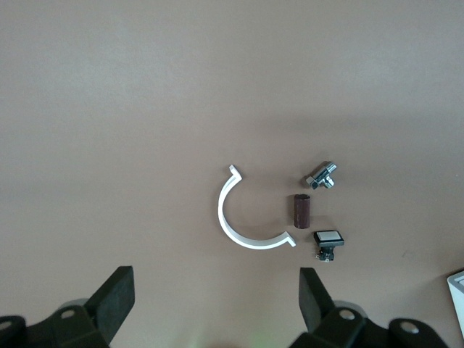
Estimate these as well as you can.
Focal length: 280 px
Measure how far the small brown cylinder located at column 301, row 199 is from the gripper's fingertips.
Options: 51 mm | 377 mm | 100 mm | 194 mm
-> 377 mm
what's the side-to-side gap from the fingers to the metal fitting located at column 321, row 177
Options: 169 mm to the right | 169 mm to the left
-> 169 mm to the right
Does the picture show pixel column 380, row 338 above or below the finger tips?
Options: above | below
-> below
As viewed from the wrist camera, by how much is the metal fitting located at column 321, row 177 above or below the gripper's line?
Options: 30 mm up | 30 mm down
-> 30 mm up
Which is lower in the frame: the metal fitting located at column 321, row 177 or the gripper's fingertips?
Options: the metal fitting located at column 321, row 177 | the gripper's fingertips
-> the gripper's fingertips
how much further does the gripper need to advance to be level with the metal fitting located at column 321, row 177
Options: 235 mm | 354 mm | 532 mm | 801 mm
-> 354 mm
